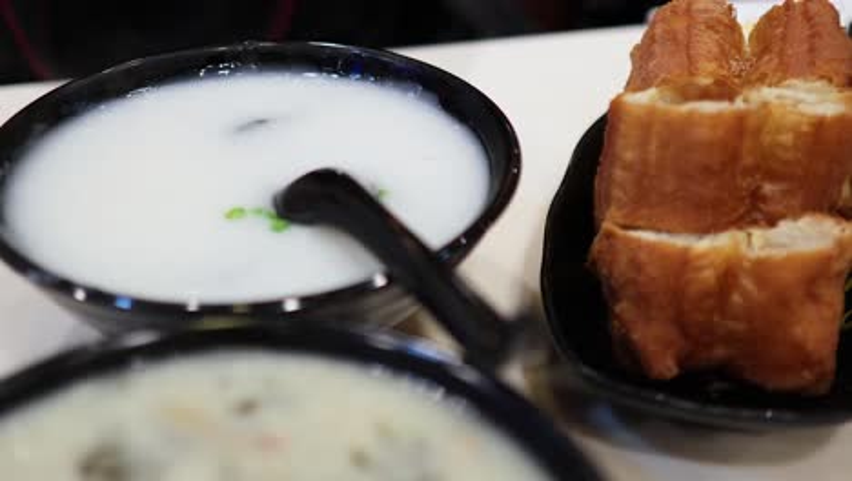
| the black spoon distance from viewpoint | 503 millimetres |
